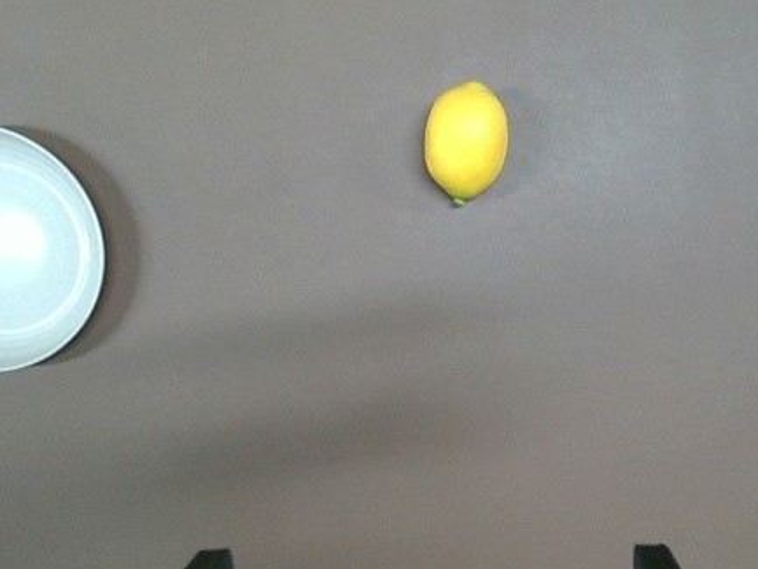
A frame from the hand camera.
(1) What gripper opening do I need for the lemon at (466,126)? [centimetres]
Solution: 6.1 cm.
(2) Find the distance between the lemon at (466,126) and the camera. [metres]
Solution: 0.497 m.
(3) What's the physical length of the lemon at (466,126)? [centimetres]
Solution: 8.7 cm.
